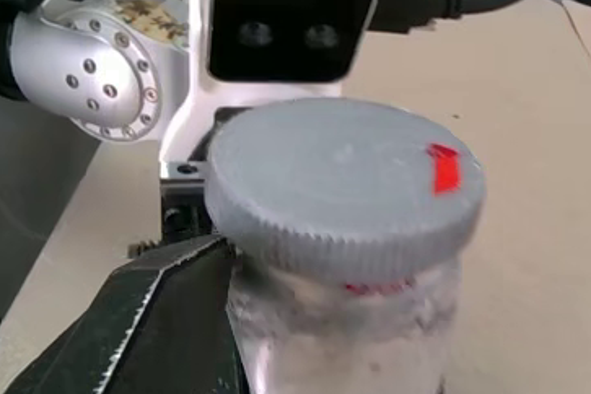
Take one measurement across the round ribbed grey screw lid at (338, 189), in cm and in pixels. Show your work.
Real size ≈ 4.6 cm
Edge pixels: (207, 177), (481, 204)
Size in pixels = √((481 − 207)² + (204 − 177)²) = 275 px
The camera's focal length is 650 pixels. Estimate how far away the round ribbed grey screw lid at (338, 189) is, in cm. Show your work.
Depth = focal length × real size ÷ size in pixels = 650 × 4.6 ÷ 275 = 10.9 cm
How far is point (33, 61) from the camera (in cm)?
26.0
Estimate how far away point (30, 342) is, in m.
0.263
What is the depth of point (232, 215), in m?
0.102
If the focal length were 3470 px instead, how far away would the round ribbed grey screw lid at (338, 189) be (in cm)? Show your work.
Depth = focal length × real size ÷ size in pixels = 3470 × 4.6 ÷ 275 = 58.0 cm
